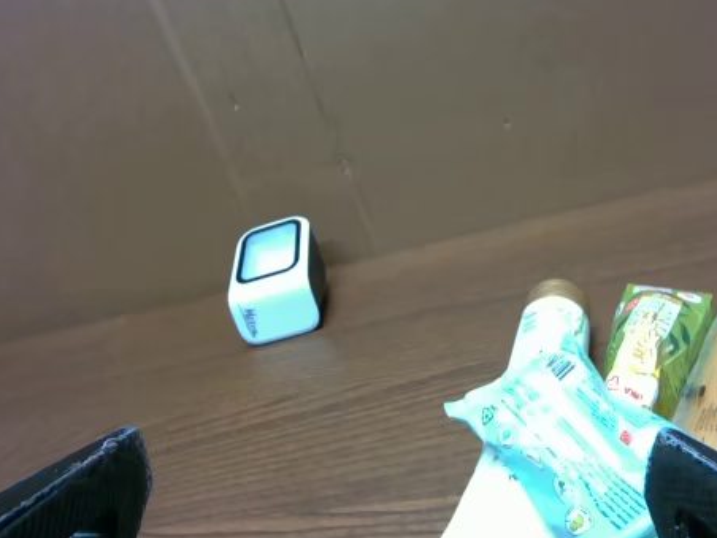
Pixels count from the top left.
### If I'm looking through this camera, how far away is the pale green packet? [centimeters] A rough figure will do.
The pale green packet has a depth from the camera of 24 centimeters.

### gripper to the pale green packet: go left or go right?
Compared with the jaws, the pale green packet is off to the right.

